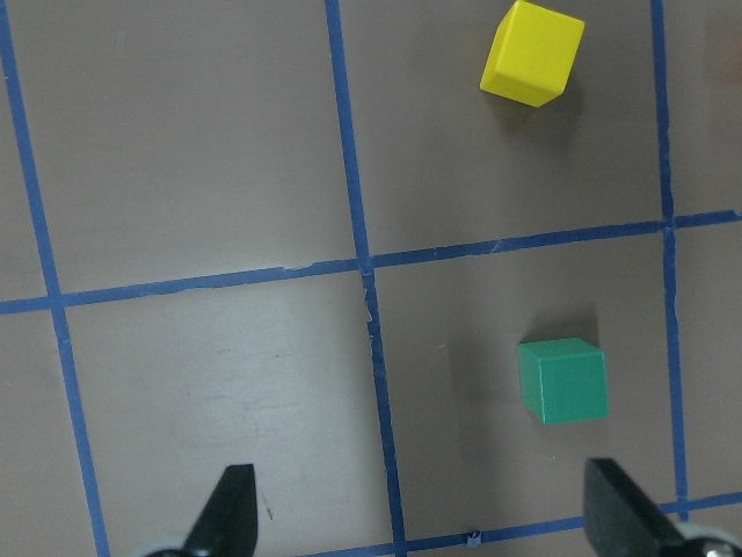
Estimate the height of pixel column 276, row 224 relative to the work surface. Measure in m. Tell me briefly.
Measured up from the work surface, pixel column 276, row 224 is at 0.000 m.
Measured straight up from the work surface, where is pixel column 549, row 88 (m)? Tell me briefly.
Relative to the work surface, the height of pixel column 549, row 88 is 0.050 m.
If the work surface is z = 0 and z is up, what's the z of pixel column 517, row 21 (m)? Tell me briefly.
Relative to the work surface, the height of pixel column 517, row 21 is 0.052 m.
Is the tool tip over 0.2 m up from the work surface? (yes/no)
Yes.
